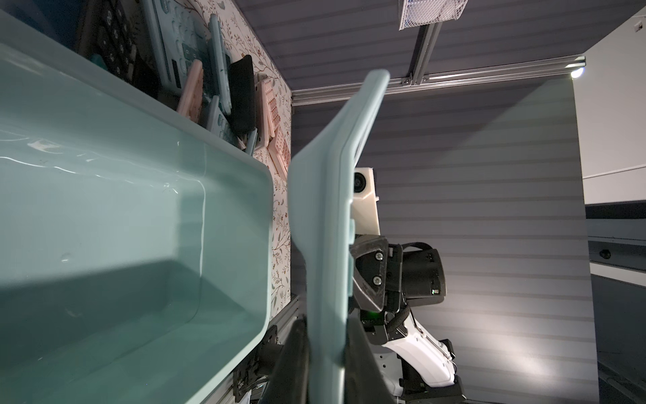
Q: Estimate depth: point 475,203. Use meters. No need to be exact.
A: Roughly 0.75 m.
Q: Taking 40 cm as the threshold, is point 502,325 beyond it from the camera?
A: Yes.
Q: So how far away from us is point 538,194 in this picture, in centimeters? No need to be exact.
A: Roughly 71 cm.
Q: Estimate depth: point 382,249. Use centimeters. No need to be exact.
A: Roughly 21 cm.
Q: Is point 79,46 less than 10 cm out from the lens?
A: No.
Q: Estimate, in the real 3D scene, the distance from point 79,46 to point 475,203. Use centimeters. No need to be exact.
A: Roughly 91 cm.
